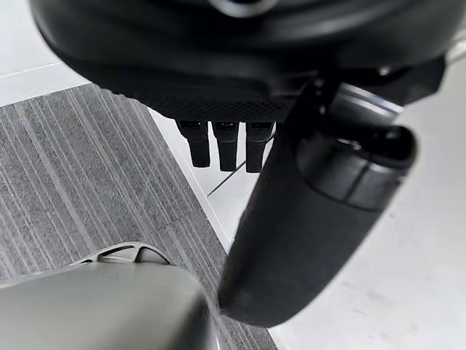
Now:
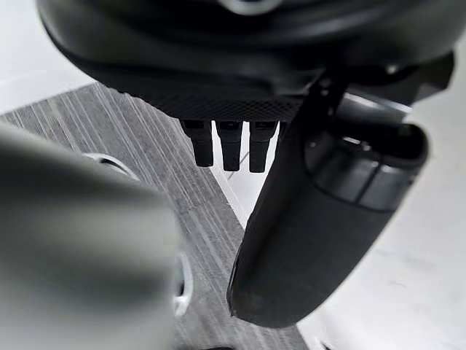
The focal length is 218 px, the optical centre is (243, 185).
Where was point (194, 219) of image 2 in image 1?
[172, 234]
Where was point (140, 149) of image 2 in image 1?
[115, 162]
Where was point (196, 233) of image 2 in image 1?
[172, 249]
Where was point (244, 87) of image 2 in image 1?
on the gripper
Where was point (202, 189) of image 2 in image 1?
[181, 204]
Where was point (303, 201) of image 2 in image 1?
on the gripper
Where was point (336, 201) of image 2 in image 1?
on the gripper
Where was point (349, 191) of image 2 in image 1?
on the gripper
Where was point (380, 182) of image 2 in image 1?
on the gripper
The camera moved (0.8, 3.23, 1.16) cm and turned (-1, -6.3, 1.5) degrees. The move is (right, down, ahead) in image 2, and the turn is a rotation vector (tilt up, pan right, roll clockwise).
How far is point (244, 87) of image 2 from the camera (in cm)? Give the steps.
In image 1: it moves with the camera, so can't triangulate
Estimated depth ≈ 5.0 cm
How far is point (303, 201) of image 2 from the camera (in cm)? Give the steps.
In image 1: it moves with the camera, so can't triangulate
Estimated depth ≈ 4.1 cm
